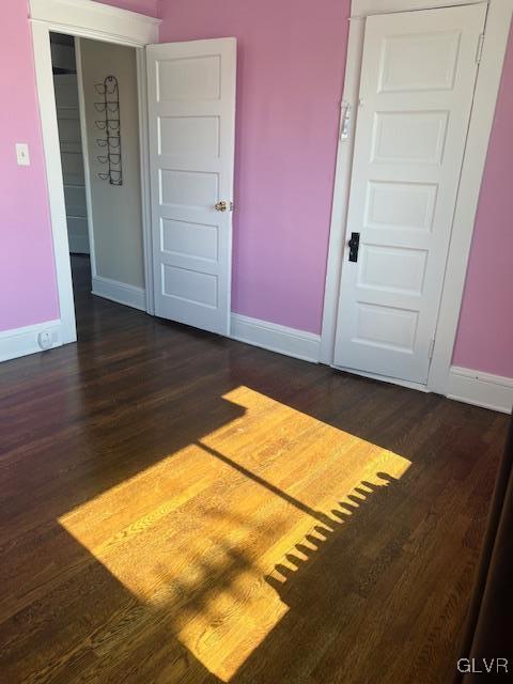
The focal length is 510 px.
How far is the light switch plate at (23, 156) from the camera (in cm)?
334.2
